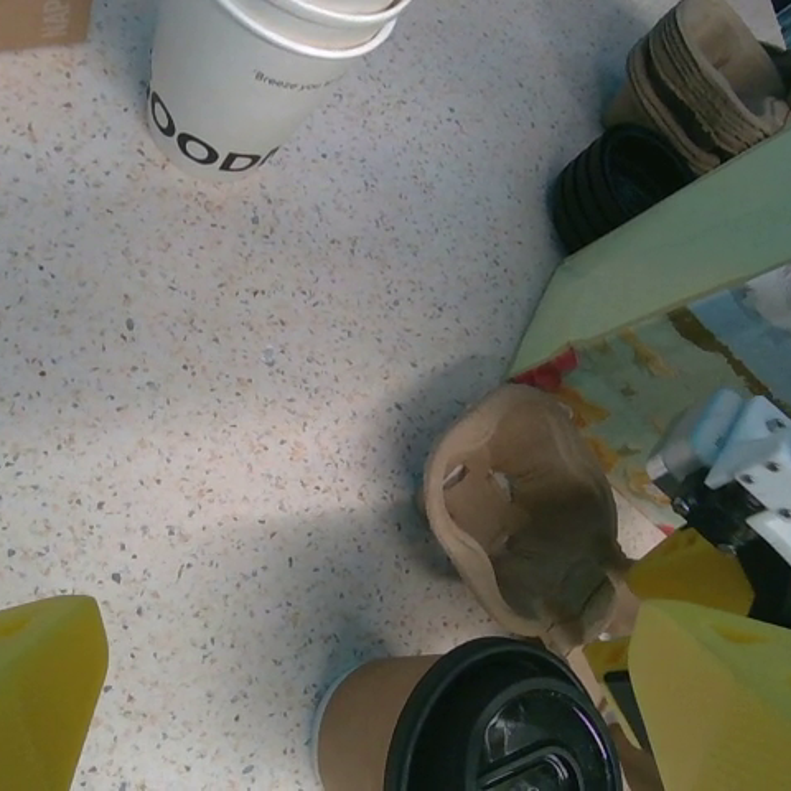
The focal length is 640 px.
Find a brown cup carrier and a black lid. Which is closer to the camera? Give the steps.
Brown cup carrier: at (516, 490), depth ~ 34.5 cm
Black lid: at (498, 717), depth ~ 19.5 cm
Comparison: 19.5 < 34.5
Closer to the camera: black lid
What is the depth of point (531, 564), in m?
0.33
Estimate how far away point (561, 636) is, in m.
0.29
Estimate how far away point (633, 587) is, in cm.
29.9
